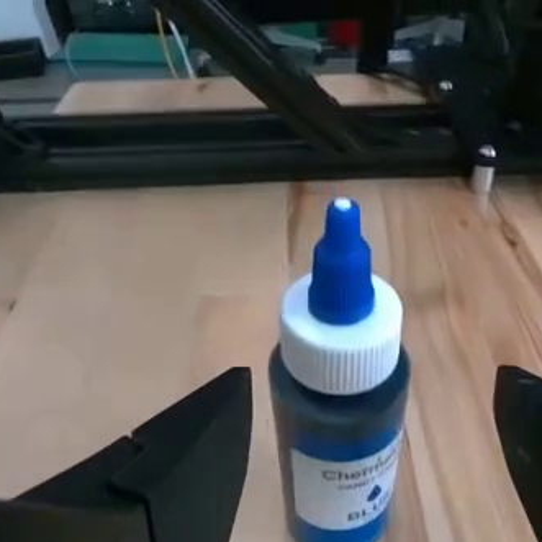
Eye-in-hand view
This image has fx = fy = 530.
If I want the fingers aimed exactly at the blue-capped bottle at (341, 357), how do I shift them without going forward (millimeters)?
8 mm to the left / 5 mm up
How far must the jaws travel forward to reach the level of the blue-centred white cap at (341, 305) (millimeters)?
5 mm
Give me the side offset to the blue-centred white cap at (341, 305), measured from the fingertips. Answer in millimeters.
8 mm to the left
